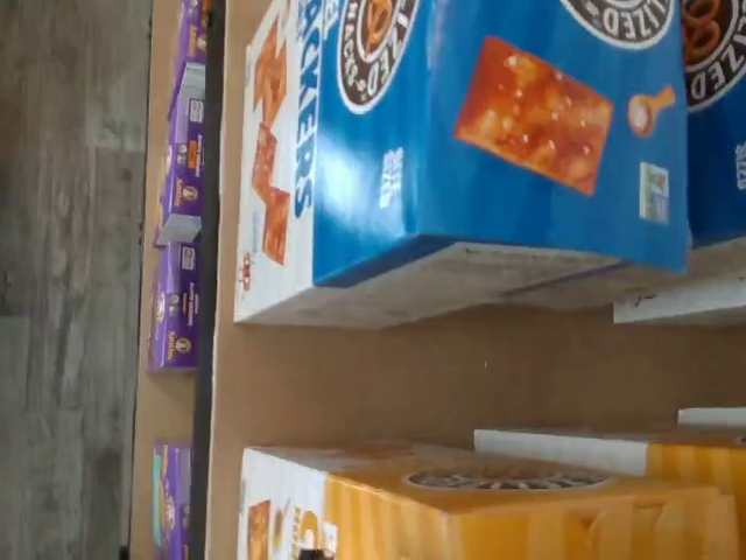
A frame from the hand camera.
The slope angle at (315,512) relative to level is 90 degrees.
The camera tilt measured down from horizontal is 67 degrees.
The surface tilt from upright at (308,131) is 2 degrees.
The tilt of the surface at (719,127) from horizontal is 86 degrees.
